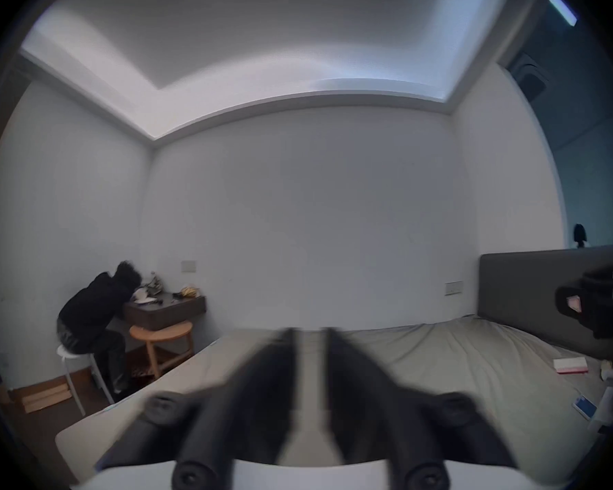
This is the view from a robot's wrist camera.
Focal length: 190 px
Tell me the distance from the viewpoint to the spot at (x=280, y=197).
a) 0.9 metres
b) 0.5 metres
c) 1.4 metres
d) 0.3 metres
c
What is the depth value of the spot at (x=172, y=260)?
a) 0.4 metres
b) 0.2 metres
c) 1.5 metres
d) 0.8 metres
c
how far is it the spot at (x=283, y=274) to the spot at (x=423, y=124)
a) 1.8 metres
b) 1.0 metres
a
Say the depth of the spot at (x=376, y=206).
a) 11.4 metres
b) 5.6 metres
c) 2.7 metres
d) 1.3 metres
d
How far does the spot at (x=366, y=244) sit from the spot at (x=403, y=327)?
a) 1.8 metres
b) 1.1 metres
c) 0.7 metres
c
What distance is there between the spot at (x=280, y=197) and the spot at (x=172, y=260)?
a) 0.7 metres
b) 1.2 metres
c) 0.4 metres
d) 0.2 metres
b
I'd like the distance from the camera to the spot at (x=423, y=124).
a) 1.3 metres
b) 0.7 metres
a
